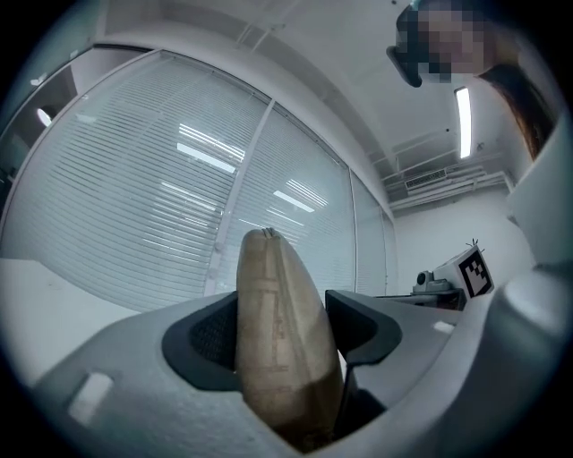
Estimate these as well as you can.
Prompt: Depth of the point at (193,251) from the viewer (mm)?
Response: 428 mm

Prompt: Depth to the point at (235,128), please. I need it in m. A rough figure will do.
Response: 0.64 m

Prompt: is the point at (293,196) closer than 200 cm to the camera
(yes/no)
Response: yes

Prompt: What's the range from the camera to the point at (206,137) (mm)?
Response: 532 mm

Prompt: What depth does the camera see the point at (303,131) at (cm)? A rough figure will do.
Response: 109 cm

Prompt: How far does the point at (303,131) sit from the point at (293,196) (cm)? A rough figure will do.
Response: 76 cm

